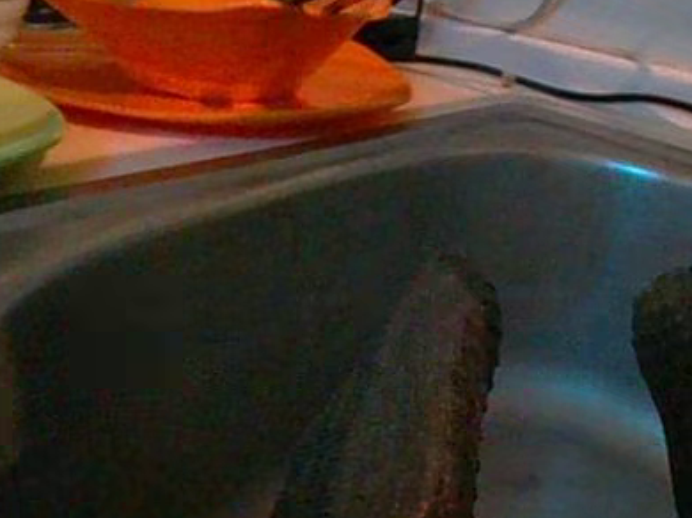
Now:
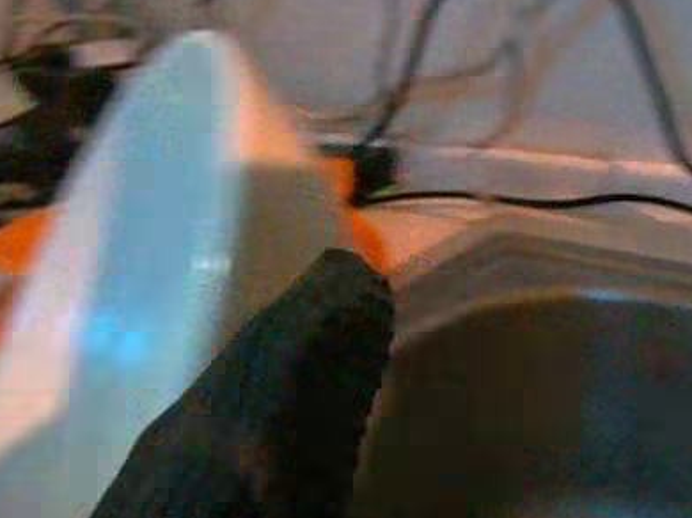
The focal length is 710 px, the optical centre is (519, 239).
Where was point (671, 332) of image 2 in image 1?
[684, 212]
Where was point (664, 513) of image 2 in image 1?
[634, 398]
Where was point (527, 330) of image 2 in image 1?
[543, 186]
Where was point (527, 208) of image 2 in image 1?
[548, 95]
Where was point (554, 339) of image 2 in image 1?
[567, 201]
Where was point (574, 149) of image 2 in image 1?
[607, 45]
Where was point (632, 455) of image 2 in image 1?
[616, 333]
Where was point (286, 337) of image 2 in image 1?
on the gripper
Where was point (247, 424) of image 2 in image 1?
on the gripper
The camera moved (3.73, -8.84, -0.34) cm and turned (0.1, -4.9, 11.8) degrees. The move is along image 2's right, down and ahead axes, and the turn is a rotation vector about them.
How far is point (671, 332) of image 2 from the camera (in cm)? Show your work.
Match in image 1: (684, 212)
Lens distortion: small
Corrected for the turn = (684, 212) rotated by (-0.1, 4.9, -11.8) degrees = (740, 172)
Parallax in y = 172 − 332 = -160 px
Pixels from centre = 172 − 239 = -67 px
Depth = (focal length × move down − pixels from centre × move ahead) ÷ parallax = (710 × (-8.84) − (-67) × (-0.34)) ÷ (-160) = (-6276.4 − 22.78) ÷ (-160) = -6299.18 ÷ (-160) = 39.4 cm
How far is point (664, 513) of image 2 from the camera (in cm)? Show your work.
Match in image 1: (634, 398)
Lens distortion: small
Corrected for the turn = (634, 398) rotated by (-0.1, 4.9, -11.8) degrees = (728, 369)
Parallax in y = 369 − 513 = -144 px
Pixels from centre = 369 − 239 = 130 px
Depth = (focal length × move down − pixels from centre × move ahead) ÷ parallax = (710 × (-8.84) − 130 × (-0.34)) ÷ (-144) = (-6276.4 − (-44.2)) ÷ (-144) = -6232.2 ÷ (-144) = 43.3 cm
